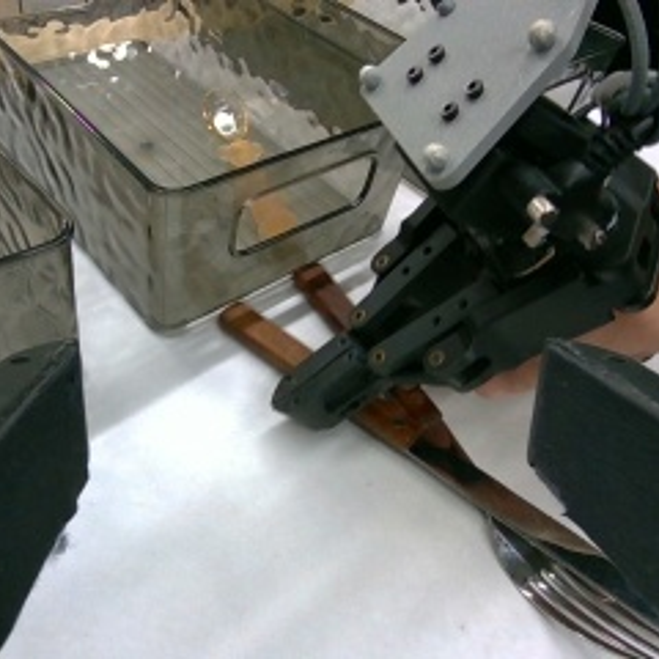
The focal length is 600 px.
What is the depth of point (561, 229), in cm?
15.6
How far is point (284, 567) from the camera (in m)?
0.201
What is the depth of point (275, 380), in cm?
25.5
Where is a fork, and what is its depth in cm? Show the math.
Position in the image: (564, 597)
Endpoints: (559, 622), (587, 581)
Apparent size = sqrt((587 - 559)^2 + (622 - 581)^2) = 50 px
True size ≈ 1.8 cm
Distance from the camera = focal length * true size / apparent size = 600 * 1.8 / 50 = 21.6 cm
